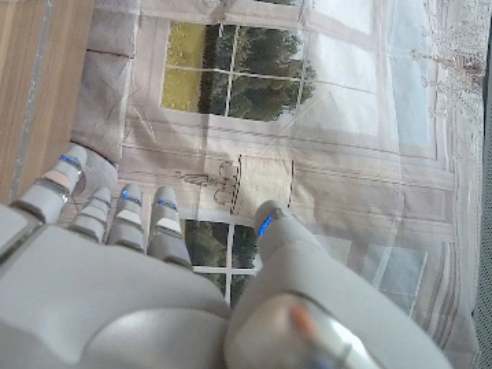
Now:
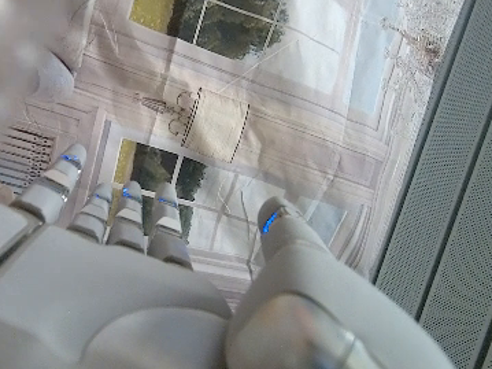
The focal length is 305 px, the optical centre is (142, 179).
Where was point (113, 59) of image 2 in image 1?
[150, 145]
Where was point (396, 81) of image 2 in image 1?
[443, 106]
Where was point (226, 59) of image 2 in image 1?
[261, 123]
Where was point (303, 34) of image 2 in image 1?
[334, 85]
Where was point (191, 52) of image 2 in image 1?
[225, 124]
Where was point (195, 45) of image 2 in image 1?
[228, 117]
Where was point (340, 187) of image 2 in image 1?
[412, 227]
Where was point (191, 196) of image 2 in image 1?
[249, 264]
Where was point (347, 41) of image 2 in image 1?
[380, 80]
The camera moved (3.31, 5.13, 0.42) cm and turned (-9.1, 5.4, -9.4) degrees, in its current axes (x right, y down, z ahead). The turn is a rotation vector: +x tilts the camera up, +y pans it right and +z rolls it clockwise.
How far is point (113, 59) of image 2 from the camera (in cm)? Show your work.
Match in image 1: (150, 145)
Lens distortion: small, but non-square pixels can throw off triangulation
Estimated depth ≈ 55.6 cm
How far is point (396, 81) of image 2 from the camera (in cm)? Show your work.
Match in image 1: (443, 106)
Lens distortion: small, but non-square pixels can throw off triangulation
Estimated depth ≈ 64.5 cm
